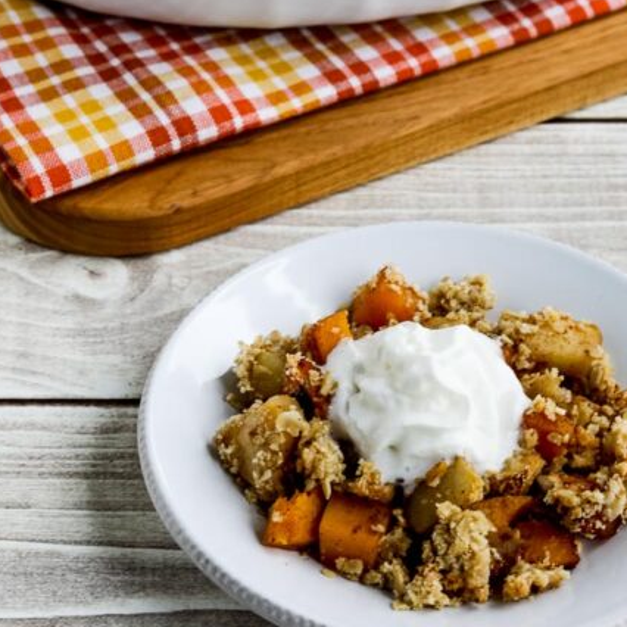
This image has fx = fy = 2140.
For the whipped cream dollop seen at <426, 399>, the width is 5.8 cm.
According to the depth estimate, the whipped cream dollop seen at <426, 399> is 66.0 cm from the camera.
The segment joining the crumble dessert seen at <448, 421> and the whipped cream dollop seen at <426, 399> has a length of 1.0 cm.
